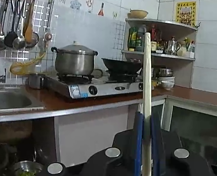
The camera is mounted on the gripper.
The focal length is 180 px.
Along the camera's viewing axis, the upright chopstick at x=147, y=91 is 0.14 m out.
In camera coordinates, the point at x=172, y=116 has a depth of 1.39 m.
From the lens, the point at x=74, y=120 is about 0.96 m away.
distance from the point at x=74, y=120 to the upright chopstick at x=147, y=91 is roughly 0.86 m
